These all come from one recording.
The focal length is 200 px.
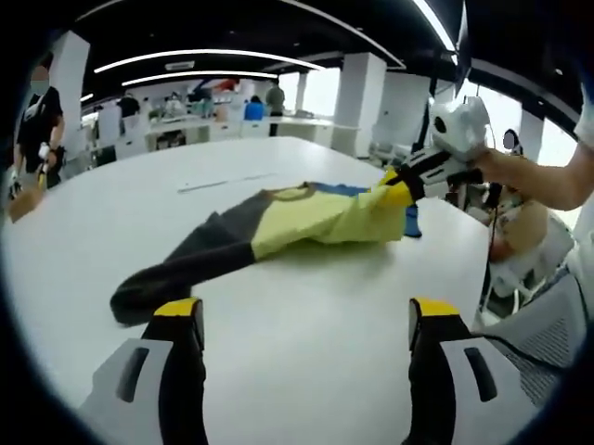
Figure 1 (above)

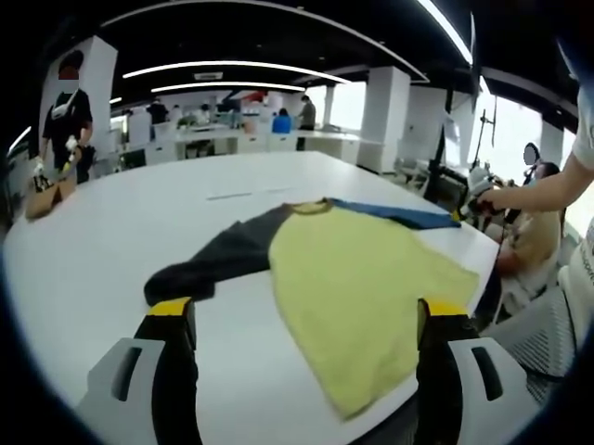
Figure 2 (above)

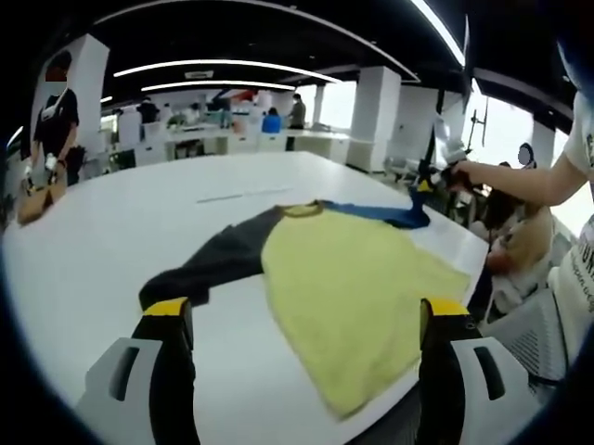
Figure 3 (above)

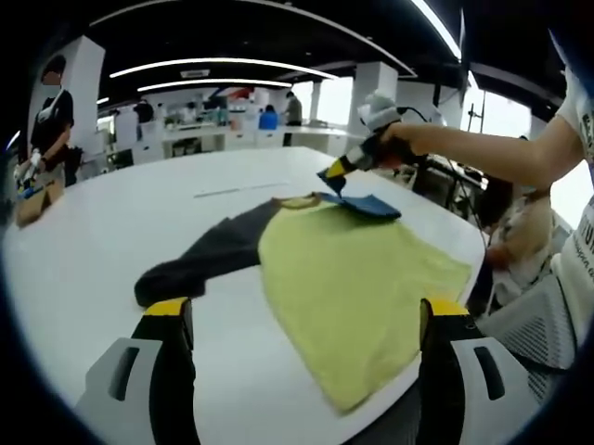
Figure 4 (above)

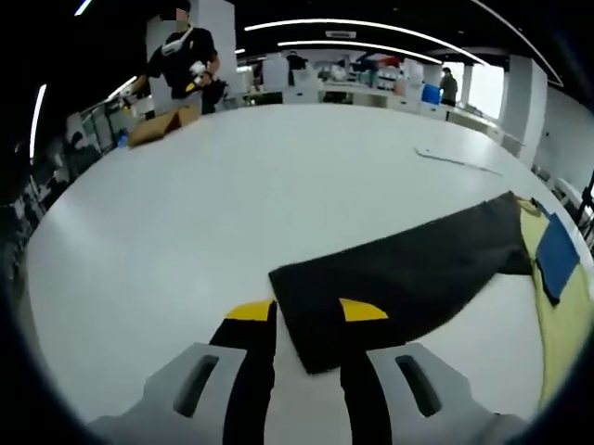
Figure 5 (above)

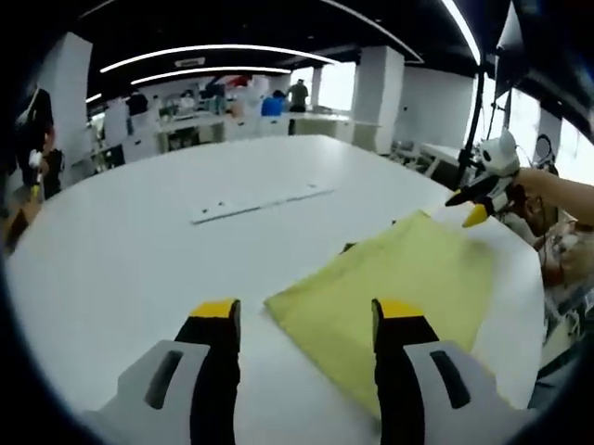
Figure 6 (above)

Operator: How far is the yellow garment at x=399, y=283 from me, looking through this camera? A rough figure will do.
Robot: 8 inches from the camera.
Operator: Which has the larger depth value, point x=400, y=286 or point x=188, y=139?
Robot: It's point x=188, y=139.
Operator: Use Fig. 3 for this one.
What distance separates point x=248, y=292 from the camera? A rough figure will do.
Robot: 10 inches, roughly.
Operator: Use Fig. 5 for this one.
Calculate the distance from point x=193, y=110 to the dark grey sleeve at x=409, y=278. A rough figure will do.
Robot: I'd say 40 inches.
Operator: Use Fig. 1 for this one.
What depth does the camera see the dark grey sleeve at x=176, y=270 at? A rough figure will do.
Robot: It's roughly 8 inches from the lens.
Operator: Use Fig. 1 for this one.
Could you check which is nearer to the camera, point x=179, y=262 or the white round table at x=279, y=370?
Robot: The white round table at x=279, y=370 is closer to the camera.
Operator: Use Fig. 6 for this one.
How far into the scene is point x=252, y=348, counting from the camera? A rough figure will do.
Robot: About 6 inches from the camera.
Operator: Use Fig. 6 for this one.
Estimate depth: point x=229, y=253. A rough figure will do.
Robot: Approximately 9 inches.
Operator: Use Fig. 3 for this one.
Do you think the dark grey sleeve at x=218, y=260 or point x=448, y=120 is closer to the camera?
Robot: The dark grey sleeve at x=218, y=260 sits closer.
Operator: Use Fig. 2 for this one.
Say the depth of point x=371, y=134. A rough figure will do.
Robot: That's 164 inches.
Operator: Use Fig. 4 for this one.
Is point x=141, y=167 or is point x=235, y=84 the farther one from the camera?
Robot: Point x=235, y=84 sits farther back.
